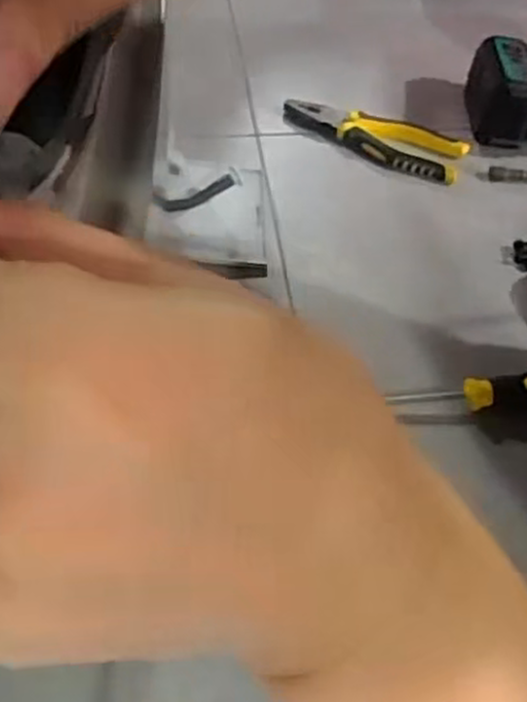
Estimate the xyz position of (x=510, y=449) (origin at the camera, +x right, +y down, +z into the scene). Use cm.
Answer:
(18.0, 7.0, 56.5)

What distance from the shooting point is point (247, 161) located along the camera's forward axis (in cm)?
71.0

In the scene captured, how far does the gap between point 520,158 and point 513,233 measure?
10.2 cm

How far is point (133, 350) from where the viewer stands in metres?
0.11

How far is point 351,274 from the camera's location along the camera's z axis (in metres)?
0.65

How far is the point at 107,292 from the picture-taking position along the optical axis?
11.6cm

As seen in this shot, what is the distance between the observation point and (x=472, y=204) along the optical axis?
0.71 metres

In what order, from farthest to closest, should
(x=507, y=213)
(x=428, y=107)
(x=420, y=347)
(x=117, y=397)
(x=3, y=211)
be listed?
(x=428, y=107)
(x=507, y=213)
(x=420, y=347)
(x=3, y=211)
(x=117, y=397)

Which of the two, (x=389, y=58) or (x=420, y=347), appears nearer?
(x=420, y=347)

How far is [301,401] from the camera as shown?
129 millimetres

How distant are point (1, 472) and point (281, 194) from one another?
1.968 ft

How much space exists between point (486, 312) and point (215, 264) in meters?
0.23

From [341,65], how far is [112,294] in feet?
2.59

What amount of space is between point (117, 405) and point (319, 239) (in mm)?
566

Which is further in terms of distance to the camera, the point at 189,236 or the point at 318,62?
the point at 318,62

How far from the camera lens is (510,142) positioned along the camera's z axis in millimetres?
739

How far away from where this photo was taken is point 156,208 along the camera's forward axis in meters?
0.63

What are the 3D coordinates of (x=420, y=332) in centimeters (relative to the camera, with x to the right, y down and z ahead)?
(12.8, -1.6, 62.2)

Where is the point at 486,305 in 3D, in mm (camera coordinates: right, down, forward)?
(188, -39, 642)

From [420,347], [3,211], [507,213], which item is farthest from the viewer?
[507,213]

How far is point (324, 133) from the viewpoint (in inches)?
28.73

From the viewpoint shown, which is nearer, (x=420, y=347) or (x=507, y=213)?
(x=420, y=347)

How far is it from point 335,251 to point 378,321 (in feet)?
0.26
